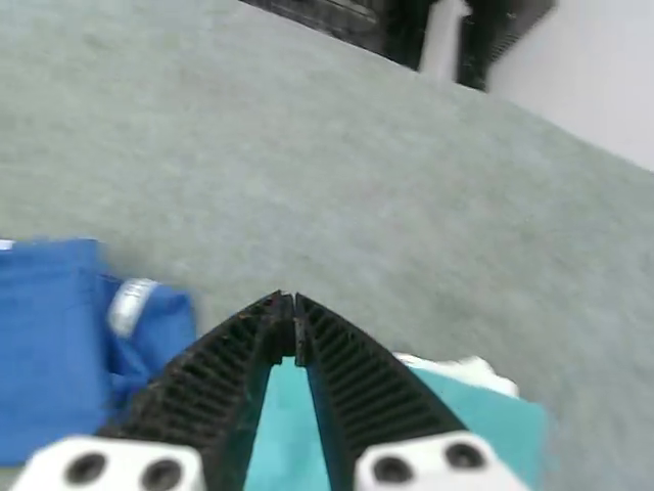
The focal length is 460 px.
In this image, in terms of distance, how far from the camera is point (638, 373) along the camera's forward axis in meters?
0.332

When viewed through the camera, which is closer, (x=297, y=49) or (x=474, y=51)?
(x=297, y=49)

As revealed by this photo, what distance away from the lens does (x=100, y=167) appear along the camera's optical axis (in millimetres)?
274

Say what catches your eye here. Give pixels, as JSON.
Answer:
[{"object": "folded teal shirt", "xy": [491, 435]}]

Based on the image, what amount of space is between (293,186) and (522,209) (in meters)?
0.170

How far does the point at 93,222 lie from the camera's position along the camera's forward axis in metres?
0.266

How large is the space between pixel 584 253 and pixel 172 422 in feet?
1.125

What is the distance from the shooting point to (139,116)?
0.942 ft

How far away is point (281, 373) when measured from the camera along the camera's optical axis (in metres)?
0.242

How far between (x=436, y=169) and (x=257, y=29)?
15.8 cm

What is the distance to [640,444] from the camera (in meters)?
0.320

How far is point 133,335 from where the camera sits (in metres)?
0.251

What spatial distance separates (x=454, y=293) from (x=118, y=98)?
0.812 ft

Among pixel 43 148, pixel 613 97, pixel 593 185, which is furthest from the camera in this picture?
pixel 613 97

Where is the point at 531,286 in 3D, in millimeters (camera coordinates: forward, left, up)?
(327, -148, -32)

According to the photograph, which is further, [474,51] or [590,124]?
[474,51]

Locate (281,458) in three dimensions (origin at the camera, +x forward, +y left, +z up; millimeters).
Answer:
(230, 20, -108)

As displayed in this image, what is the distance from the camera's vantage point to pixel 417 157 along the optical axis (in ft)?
1.079
